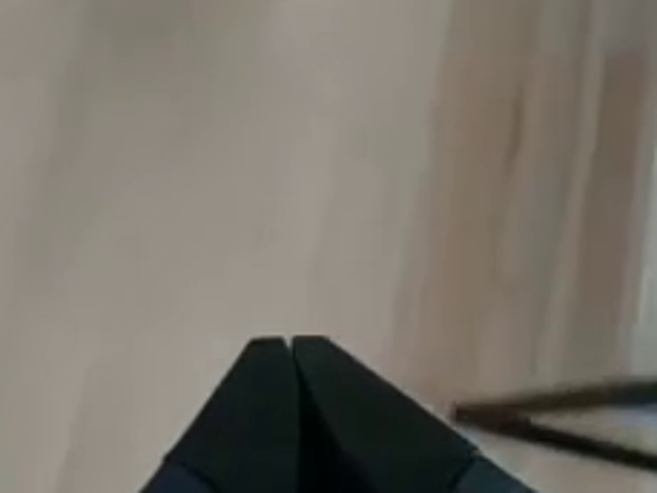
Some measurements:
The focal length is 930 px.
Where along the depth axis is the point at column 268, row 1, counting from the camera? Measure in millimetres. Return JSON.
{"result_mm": 493}
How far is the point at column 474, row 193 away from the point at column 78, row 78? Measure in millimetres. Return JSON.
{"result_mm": 216}
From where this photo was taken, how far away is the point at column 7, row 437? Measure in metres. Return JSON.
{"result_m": 0.413}
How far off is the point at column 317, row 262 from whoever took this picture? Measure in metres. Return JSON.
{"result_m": 0.473}
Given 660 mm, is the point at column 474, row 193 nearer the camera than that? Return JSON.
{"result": true}
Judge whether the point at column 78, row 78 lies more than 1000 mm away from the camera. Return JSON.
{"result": false}
